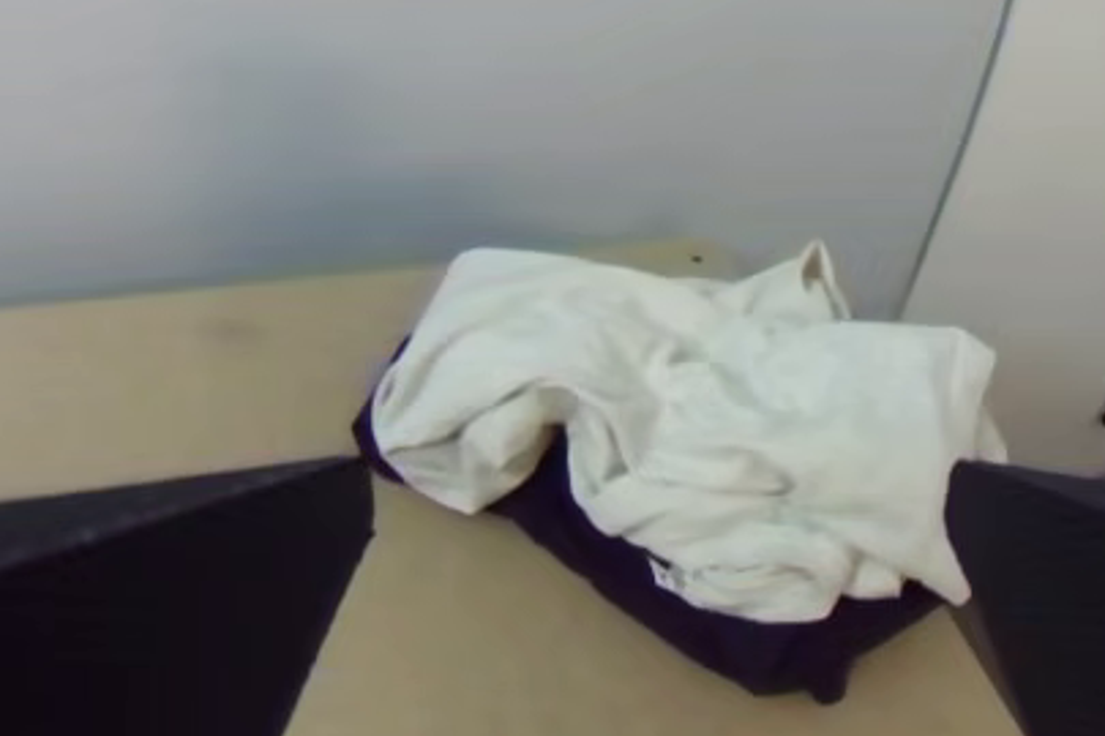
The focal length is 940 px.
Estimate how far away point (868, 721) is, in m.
0.367
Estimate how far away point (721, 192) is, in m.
0.718
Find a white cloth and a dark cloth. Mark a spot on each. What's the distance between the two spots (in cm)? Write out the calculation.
White cloth: pixel (770, 421), depth ≈ 36.8 cm
Dark cloth: pixel (770, 655), depth ≈ 35.3 cm
Difference in the image plane ≈ 9.6 cm
Depth difference = 36.8 - 35.3 = 1.5 cm
Distance = sqrt(difference in the image plane^2 + depth difference^2) = sqrt(9.6^2 + 1.5^2) = 9.7 cm
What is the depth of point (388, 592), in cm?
38.3
